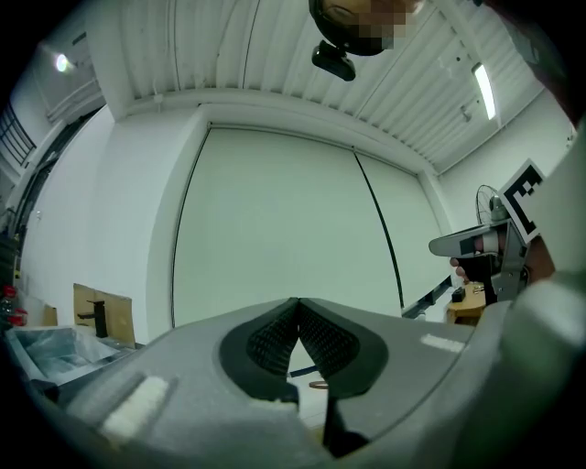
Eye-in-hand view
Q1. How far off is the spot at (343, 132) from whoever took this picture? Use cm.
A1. About 141.4 cm

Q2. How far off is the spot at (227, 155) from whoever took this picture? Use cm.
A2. About 102.3 cm

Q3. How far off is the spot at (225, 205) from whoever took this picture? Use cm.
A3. About 87.2 cm

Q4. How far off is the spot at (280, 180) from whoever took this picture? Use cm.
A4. About 107.0 cm

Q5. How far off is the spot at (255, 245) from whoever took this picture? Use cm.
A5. About 83.9 cm

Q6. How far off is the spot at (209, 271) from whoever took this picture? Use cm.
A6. About 70.8 cm

